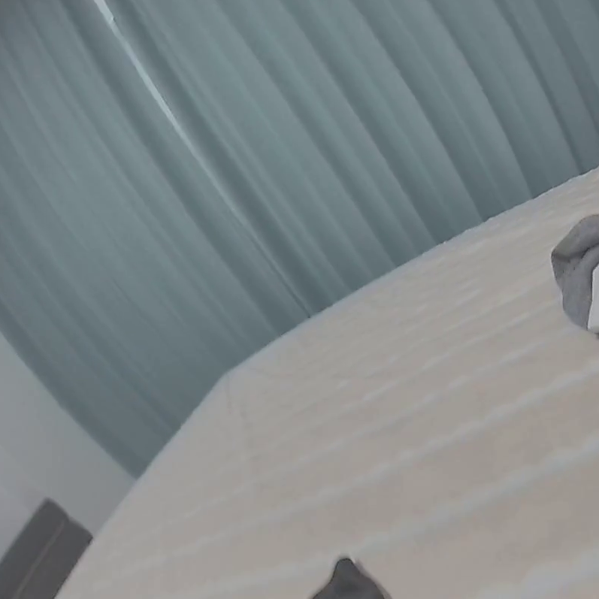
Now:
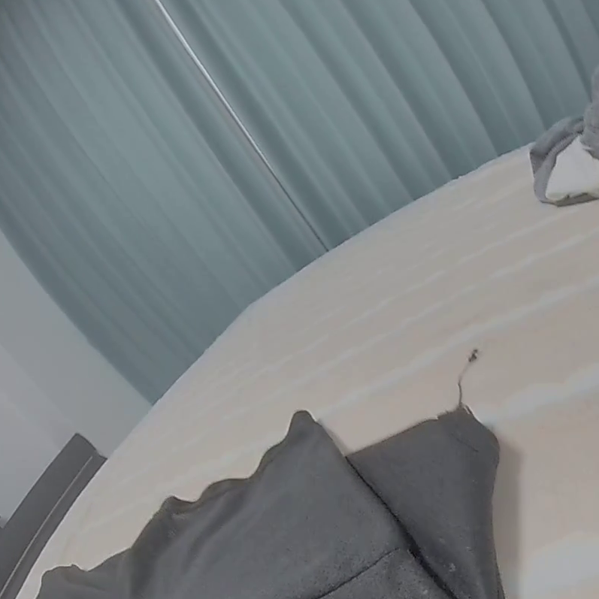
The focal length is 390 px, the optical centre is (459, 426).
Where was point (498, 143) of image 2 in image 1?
[480, 204]
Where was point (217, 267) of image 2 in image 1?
[191, 328]
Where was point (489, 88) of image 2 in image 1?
[471, 145]
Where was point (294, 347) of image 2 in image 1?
[296, 488]
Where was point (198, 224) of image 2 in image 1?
[171, 284]
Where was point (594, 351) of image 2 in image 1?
out of view
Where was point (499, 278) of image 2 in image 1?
[561, 465]
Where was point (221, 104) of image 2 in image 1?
[193, 159]
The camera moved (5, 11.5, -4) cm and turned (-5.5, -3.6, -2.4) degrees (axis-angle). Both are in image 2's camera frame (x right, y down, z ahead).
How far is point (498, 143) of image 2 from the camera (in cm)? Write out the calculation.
In image 1: (480, 204)
Lens distortion: too large to triangulate
Depth by eye ~ 127.3 cm
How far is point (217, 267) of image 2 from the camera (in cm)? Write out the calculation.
In image 1: (191, 328)
Lens distortion: too large to triangulate
Depth by eye ~ 157.3 cm
